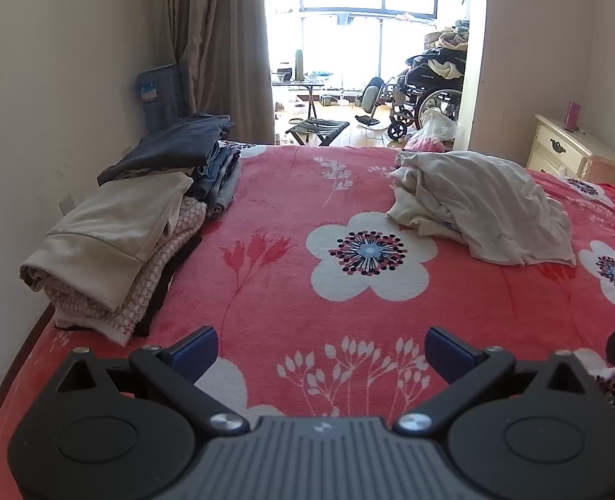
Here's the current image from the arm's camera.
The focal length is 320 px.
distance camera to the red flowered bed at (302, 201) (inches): 27.6
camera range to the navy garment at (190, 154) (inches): 22.5
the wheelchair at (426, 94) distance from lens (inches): 77.4
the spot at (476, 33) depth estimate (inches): 53.1
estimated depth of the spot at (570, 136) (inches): 41.2
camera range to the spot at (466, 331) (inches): 16.5
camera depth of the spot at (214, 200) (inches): 25.0
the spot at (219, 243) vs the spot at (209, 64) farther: spot at (209, 64)
